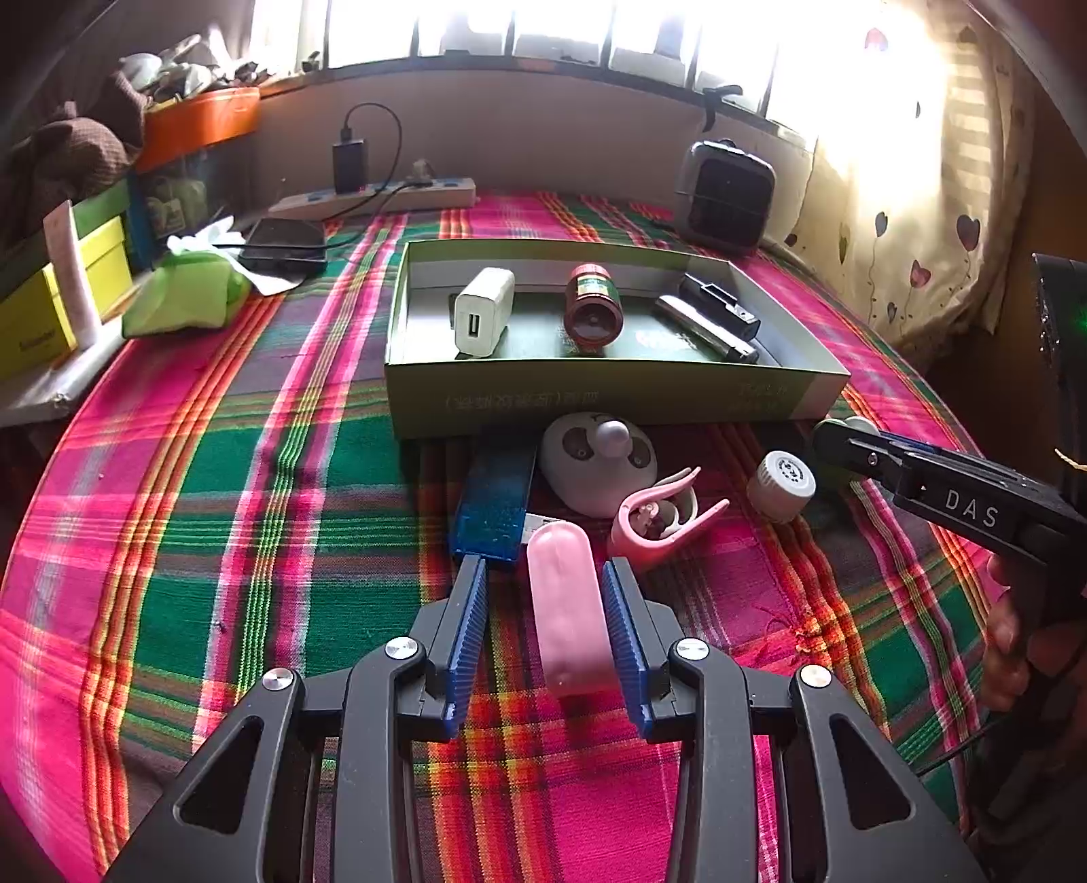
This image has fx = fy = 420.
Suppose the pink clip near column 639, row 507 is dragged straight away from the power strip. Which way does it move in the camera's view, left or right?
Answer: Right.
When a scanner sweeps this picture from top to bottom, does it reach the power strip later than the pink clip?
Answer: No.
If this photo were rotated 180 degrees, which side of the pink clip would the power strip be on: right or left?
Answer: Right.
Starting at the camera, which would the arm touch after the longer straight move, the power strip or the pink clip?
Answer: The power strip.
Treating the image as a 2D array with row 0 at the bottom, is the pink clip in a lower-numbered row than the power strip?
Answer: Yes.
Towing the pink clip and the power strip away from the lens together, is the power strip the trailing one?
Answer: No.
